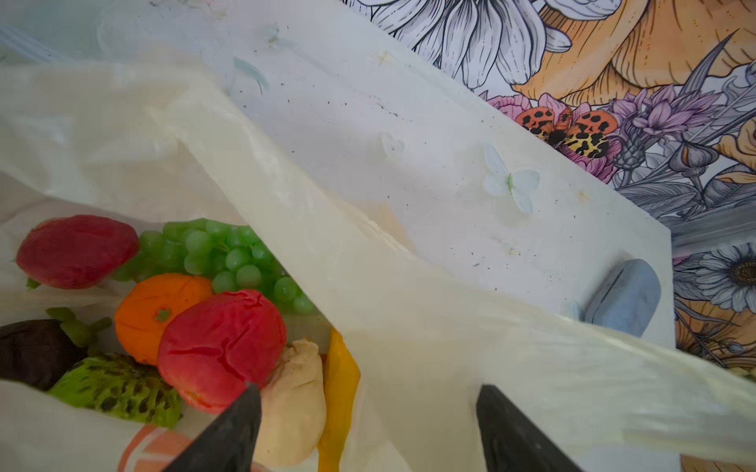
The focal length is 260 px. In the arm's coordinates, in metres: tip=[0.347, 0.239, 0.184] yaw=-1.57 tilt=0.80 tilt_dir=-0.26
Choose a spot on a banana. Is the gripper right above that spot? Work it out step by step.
Banana: pixel (340, 368)
Spot straight below the gripper: (323, 363)
Offset right in the picture ≈ 0.013 m
Offset up in the picture ≈ -0.003 m
Picture right, in the arm's axes = (cos(yaw), sin(yaw)) = (cos(-1.57), sin(-1.57)) = (0.001, -1.000)
Picture up, in the arm's axes = (-sin(yaw), cos(yaw)) = (1.000, 0.001)
Move = offset right × picture right + offset up × picture up = 0.013 × (0.001, -1.000) + (-0.003) × (1.000, 0.001) = (-0.003, -0.013) m
Goal = tip + move = (0.347, 0.239) + (-0.003, -0.013) = (0.344, 0.226) m
Distance to move = √((-0.003)² + (-0.013)²) = 0.013 m
Lined up (within 0.02 m)? 0.013 < 0.02, so yes
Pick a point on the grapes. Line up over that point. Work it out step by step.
Grapes: pixel (232, 256)
Spot straight below the gripper: (323, 363)
Offset right in the picture ≈ -0.078 m
Offset up in the picture ≈ 0.078 m
Picture right, in the arm's axes = (cos(yaw), sin(yaw)) = (cos(-1.57), sin(-1.57)) = (0.001, -1.000)
Picture up, in the arm's axes = (-sin(yaw), cos(yaw)) = (1.000, 0.001)
Move = offset right × picture right + offset up × picture up = -0.078 × (0.001, -1.000) + 0.078 × (1.000, 0.001) = (0.078, 0.078) m
Goal = tip + move = (0.347, 0.239) + (0.078, 0.078) = (0.425, 0.317) m
Distance to move = √(0.078² + 0.078²) = 0.110 m
Lined up before the move (within 0.02 m)? 0.110 ≥ 0.02, so no
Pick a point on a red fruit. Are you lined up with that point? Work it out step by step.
Red fruit: pixel (221, 343)
Spot straight below the gripper: (323, 363)
Offset right in the picture ≈ -0.067 m
Offset up in the picture ≈ 0.018 m
Picture right, in the arm's axes = (cos(yaw), sin(yaw)) = (cos(-1.57), sin(-1.57)) = (0.001, -1.000)
Picture up, in the arm's axes = (-sin(yaw), cos(yaw)) = (1.000, 0.001)
Move = offset right × picture right + offset up × picture up = -0.067 × (0.001, -1.000) + 0.018 × (1.000, 0.001) = (0.018, 0.067) m
Goal = tip + move = (0.347, 0.239) + (0.018, 0.067) = (0.365, 0.306) m
Distance to move = √(0.018² + 0.067²) = 0.069 m
Lined up (within 0.02 m)? 0.069 ≥ 0.02, so no
